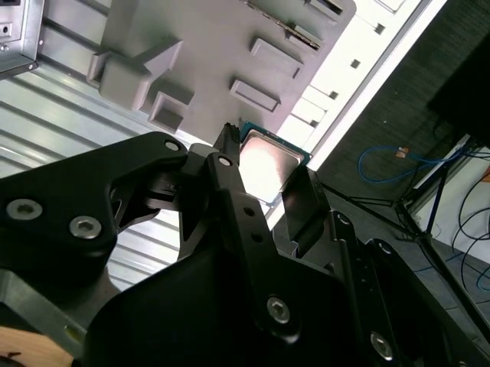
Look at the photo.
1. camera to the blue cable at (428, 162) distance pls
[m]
1.294
